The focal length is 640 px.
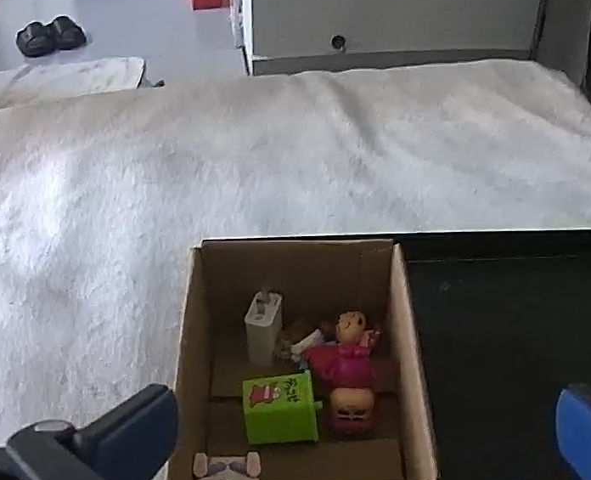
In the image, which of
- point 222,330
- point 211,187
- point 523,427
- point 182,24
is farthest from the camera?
point 182,24

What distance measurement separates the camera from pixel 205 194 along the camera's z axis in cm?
68.0

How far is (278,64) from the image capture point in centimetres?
180.3

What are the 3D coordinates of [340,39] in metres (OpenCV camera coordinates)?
(0.126, -0.591, 1.797)

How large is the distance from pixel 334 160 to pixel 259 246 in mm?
295

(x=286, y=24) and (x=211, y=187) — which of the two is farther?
(x=286, y=24)

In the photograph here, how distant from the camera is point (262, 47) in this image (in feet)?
5.844

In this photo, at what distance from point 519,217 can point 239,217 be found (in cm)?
29.2

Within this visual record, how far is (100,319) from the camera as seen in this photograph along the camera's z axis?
20.95 inches

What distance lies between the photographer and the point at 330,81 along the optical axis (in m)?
0.862

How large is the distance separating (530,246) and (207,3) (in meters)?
1.981

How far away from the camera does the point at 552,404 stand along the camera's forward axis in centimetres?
45.2

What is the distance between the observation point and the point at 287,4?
170.1 centimetres

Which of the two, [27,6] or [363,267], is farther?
[27,6]

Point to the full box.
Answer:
[302,372]

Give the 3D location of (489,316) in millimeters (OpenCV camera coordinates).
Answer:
(166, 66, 522)

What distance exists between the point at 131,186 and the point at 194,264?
0.938ft

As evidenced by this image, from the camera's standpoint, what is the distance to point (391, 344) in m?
0.468
